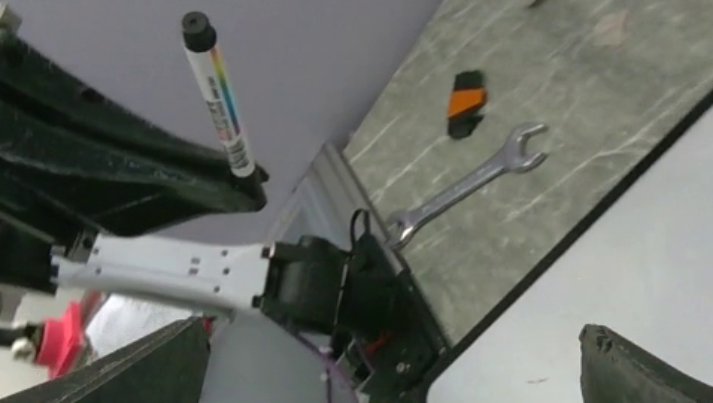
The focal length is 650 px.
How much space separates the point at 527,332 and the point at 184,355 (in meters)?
0.231

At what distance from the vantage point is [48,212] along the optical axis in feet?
1.012

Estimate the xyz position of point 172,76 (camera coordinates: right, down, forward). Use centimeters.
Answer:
(-21.3, -14.4, 79.2)

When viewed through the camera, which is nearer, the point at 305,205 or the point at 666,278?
the point at 666,278

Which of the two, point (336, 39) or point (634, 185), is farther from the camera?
point (336, 39)

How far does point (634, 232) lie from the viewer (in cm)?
29.1

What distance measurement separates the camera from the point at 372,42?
84.0 cm

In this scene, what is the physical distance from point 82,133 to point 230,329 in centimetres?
71.8

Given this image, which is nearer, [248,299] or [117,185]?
[117,185]

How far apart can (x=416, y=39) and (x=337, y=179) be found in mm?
203

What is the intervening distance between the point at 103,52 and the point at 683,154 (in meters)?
0.651

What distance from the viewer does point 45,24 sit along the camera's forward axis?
0.720 meters

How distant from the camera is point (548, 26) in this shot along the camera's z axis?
2.092 ft

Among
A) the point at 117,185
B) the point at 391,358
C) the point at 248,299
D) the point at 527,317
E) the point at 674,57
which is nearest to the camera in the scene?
the point at 117,185

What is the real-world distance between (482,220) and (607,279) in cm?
32.7

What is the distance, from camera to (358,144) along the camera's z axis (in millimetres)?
848

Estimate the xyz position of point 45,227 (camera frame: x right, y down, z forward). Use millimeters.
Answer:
(-142, 13, 309)

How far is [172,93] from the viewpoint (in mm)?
804

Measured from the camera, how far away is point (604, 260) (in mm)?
299

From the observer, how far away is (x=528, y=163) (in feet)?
1.950

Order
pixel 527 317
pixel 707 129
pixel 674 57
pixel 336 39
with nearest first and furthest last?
1. pixel 707 129
2. pixel 527 317
3. pixel 674 57
4. pixel 336 39

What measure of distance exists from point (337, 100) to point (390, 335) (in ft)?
1.138

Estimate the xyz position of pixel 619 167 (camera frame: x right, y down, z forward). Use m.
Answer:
(0.217, -0.028, 0.517)
